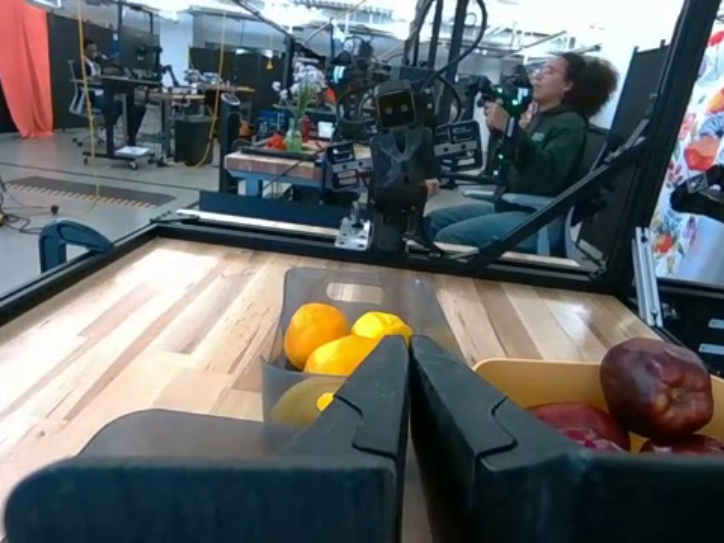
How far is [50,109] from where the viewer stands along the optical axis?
5072 millimetres

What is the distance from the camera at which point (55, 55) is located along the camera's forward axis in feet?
16.320

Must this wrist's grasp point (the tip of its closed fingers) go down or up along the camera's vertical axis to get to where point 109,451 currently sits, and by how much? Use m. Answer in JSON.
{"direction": "down", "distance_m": 0.065}

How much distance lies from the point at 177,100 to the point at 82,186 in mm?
1354

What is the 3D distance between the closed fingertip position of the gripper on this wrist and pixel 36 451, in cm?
32.6

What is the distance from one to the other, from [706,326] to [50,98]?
5957mm

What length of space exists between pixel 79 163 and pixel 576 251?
18.345 ft

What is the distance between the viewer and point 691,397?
0.937 ft

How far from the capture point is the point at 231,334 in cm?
50.5

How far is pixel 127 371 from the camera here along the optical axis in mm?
419

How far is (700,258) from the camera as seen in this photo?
10.137ft

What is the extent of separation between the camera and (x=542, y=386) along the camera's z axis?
35.2 centimetres

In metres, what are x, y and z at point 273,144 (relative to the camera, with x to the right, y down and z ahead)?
(-0.381, -0.550, 2.117)

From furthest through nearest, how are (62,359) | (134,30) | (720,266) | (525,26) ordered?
(134,30) > (525,26) > (720,266) > (62,359)

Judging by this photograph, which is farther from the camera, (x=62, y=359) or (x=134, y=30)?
(x=134, y=30)

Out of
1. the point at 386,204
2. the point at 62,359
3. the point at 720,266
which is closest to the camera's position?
the point at 62,359

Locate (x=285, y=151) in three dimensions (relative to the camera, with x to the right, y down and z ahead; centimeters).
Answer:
(-30.5, -47.9, 196.3)

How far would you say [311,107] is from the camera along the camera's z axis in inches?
87.67

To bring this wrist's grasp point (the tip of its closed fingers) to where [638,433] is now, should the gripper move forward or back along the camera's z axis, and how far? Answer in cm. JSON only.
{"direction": "forward", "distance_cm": 19.8}

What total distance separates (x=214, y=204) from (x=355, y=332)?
145.9 cm

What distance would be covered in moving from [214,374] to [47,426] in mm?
129

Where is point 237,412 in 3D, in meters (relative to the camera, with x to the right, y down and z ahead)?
(-0.098, 0.111, 0.385)

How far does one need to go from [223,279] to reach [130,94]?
5.322m

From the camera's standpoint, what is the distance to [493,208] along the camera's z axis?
226.0cm

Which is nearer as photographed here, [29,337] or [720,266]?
[29,337]

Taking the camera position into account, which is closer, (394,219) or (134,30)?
(394,219)

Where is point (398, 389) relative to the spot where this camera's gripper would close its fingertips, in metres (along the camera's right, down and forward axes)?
(-0.005, -0.001, -0.032)
